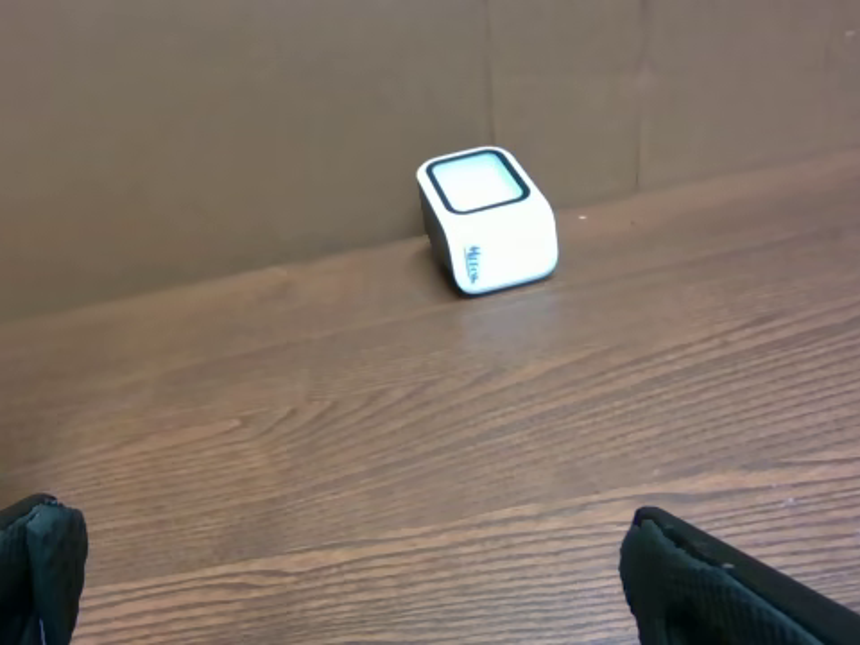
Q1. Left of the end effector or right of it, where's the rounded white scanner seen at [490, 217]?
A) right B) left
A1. A

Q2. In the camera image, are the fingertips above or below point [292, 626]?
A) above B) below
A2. A

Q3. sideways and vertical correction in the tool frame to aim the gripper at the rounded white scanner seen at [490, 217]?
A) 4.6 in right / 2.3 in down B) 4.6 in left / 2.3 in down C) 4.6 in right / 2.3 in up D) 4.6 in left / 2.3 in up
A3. A

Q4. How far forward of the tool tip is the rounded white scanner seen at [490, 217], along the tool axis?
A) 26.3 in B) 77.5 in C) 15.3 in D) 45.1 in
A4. C

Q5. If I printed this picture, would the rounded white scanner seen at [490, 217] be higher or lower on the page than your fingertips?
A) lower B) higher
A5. B

